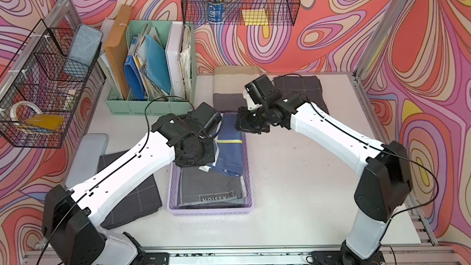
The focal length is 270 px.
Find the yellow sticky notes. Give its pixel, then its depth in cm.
(259, 17), 92.9 cm
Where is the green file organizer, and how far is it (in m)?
(160, 56), 0.954 m
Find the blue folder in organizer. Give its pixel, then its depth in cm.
(131, 71), 97.0 cm
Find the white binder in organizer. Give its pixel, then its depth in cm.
(172, 50), 93.2 cm
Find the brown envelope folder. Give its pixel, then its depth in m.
(117, 44), 0.846 m
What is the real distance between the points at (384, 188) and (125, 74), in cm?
84.6
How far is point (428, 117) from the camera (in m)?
0.842
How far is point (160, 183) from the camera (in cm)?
91.1
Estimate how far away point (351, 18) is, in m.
1.062
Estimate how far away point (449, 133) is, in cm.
77.6
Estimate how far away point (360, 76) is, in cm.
125.6
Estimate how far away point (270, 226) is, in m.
0.827
